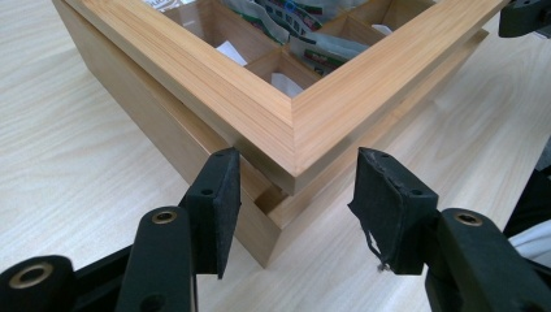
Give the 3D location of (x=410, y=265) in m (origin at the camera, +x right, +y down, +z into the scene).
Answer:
(0.037, 0.031, 0.078)

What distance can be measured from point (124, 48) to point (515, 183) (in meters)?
0.295

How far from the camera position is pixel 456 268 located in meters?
0.059

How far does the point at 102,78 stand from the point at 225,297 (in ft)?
0.620

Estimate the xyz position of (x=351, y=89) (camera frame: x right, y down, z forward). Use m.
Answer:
(0.026, -0.023, 0.096)

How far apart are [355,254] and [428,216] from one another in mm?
122

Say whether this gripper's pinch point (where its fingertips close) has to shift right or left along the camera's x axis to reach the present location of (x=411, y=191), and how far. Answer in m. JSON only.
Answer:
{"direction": "right", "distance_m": 0.026}

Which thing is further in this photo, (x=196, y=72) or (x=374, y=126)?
(x=374, y=126)

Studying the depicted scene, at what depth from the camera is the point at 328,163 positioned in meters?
0.090

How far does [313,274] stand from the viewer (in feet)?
0.571

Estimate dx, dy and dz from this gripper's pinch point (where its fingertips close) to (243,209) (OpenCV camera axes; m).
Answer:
(-0.024, 0.018, 0.018)

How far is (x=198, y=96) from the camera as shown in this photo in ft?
0.315

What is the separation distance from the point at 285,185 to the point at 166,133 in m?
0.101

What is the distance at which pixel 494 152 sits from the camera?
9.67 inches

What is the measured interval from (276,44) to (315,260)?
0.137m

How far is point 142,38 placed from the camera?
11.8cm

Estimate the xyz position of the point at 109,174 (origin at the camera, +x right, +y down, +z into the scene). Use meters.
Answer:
(-0.114, 0.013, 0.194)

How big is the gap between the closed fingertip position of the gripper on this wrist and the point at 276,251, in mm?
56

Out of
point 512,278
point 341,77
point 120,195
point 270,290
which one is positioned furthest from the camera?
point 120,195

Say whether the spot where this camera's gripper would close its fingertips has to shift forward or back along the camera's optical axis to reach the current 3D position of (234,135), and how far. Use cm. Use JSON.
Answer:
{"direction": "back", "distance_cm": 2.1}

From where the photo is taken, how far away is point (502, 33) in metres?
0.190

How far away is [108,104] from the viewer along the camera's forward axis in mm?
227

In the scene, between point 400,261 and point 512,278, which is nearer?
point 512,278

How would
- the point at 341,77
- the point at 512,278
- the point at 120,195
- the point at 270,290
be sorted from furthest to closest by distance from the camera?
the point at 120,195 → the point at 270,290 → the point at 341,77 → the point at 512,278

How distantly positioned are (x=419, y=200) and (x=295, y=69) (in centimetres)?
12.1

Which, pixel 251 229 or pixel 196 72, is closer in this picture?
pixel 196 72

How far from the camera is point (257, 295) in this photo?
0.538ft
